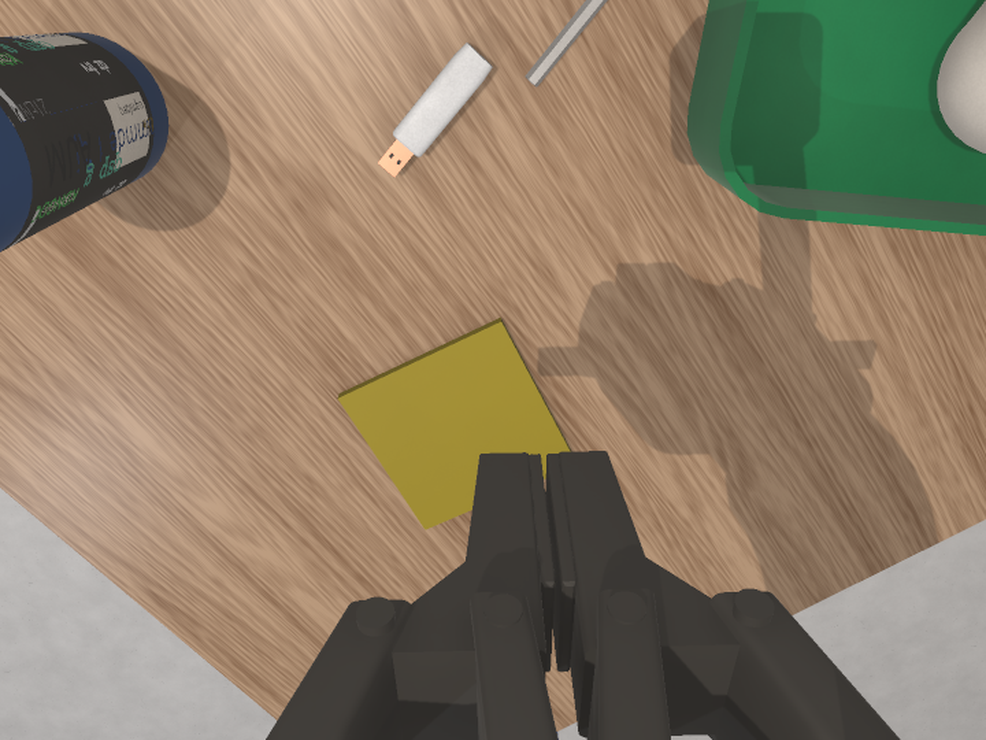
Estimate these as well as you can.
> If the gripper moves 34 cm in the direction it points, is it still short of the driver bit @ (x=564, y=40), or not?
No.
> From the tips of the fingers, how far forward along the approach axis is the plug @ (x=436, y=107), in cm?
18.7 cm.
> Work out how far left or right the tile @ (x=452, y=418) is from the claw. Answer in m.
0.022 m left.
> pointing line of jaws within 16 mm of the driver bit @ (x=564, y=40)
No.
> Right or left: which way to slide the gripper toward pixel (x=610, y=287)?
Right.
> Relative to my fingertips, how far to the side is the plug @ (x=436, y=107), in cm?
2.5 cm left.
